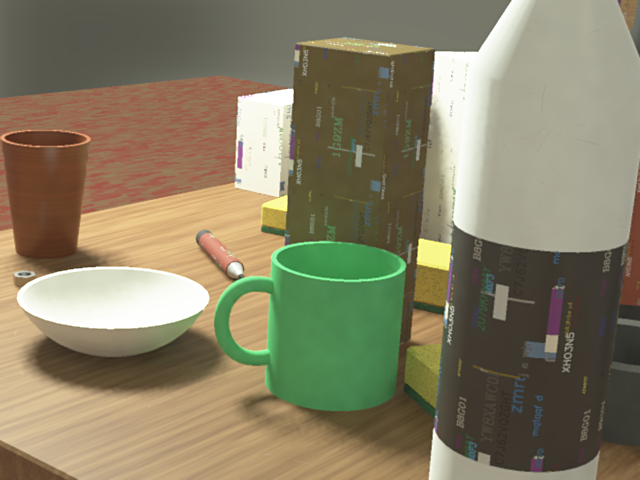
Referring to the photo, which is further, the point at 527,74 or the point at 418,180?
the point at 418,180

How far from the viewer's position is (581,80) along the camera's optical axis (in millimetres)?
534

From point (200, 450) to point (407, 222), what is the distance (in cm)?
24.2

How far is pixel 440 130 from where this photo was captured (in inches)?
40.68

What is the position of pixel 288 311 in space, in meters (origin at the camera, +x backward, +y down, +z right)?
(-0.734, 0.045, -0.020)

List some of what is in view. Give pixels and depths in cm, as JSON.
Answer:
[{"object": "cup", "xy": [45, 190], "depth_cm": 98.4}, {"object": "box", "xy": [360, 148], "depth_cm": 78.5}]

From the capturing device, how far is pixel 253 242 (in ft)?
3.597

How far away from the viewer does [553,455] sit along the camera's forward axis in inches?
22.99

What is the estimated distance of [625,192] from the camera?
1.841 ft

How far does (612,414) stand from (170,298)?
33.4 centimetres

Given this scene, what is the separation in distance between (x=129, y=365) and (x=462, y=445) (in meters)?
0.280

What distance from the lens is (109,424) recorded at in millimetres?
701

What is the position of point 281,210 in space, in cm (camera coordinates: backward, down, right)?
(-111.6, -2.8, -3.7)

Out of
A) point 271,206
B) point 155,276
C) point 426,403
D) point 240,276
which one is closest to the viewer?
point 426,403

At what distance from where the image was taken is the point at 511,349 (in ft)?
1.871

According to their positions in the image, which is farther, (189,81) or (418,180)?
(189,81)

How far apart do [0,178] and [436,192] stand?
3.564 metres

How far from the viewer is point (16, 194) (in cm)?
99.2
